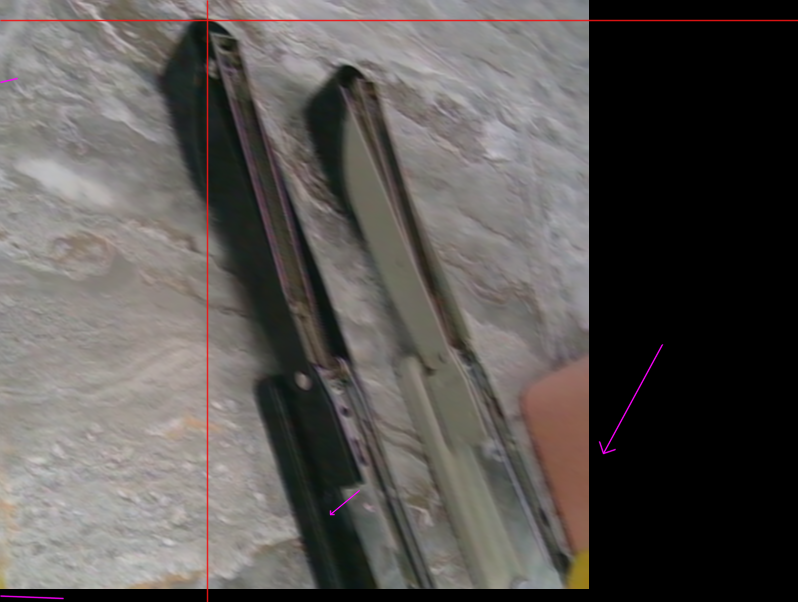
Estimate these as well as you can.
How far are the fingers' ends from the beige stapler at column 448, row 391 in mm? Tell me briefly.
194 millimetres in a straight line.
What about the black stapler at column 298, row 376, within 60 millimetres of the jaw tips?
No.
